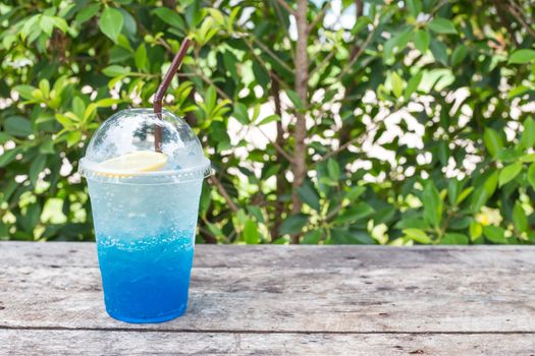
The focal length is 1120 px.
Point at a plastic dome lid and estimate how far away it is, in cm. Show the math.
Location: (143, 140)
Edge pixels: (88, 145), (202, 151)
Apparent size = √((202 - 88)² + (151 - 145)²) = 114 px
Actual size ≈ 8.9 cm
Distance = focal length × actual size / apparent size = 1120 × 8.9 / 114 = 87.4 cm
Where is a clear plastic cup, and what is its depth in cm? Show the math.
Location: (145, 215)
Edge pixels: (145, 109), (145, 320)
Apparent size = 320 - 109 = 211 px
Actual size ≈ 16.4 cm
Distance = focal length × actual size / apparent size = 1120 × 16.4 / 211 = 87.1 cm
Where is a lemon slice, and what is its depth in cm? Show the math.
Location: (132, 164)
Edge pixels: (95, 170), (166, 158)
Apparent size = √((166 - 95)² + (170 - 158)²) = 72 px
Actual size ≈ 5.5 cm
Distance = focal length × actual size / apparent size = 1120 × 5.5 / 72 = 85.6 cm
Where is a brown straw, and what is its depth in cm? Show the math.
Location: (164, 89)
Edge pixels: (154, 150), (184, 39)
Apparent size = √((184 - 154)² + (150 - 39)²) = 115 px
Actual size ≈ 8.9 cm
Distance = focal length × actual size / apparent size = 1120 × 8.9 / 115 = 86.7 cm
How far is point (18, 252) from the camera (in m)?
1.049
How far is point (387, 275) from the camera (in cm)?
99.9
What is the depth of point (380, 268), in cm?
102.2
